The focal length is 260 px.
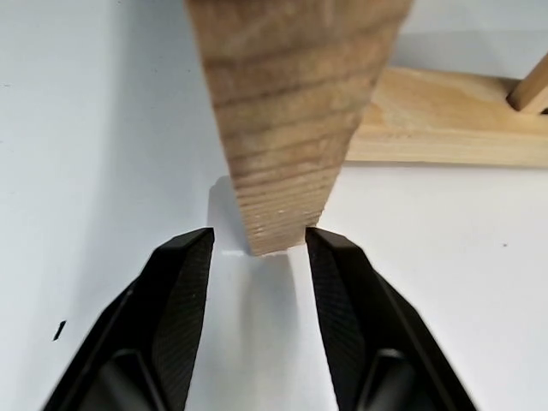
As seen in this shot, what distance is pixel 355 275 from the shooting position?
2.55 inches

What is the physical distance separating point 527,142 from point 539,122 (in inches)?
0.48

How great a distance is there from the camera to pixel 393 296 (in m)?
0.062

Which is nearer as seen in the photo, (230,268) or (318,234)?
(318,234)

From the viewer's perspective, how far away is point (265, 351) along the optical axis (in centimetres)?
10.4

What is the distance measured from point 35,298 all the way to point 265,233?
4.01 inches

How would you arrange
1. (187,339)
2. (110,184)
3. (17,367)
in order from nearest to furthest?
(187,339) → (17,367) → (110,184)

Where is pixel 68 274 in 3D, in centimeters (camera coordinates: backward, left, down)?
(-11.3, 8.6, 2.3)

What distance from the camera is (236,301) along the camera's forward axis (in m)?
0.111

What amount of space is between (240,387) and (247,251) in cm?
5.3

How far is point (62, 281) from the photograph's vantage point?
0.368 feet

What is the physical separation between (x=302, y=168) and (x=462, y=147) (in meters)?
0.104

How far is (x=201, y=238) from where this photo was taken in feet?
0.271

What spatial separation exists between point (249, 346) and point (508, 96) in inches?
6.65

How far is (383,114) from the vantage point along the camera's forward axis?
11.4 centimetres

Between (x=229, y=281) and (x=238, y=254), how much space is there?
0.012m

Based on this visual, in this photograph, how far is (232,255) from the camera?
11.8 cm

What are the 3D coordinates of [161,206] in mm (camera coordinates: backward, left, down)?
(-126, 51, -7)

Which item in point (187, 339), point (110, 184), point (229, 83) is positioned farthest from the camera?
point (110, 184)

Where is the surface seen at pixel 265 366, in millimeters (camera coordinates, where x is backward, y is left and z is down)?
(-102, 1, 57)

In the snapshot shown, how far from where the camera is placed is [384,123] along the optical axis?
0.112 metres

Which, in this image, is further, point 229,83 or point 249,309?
point 249,309
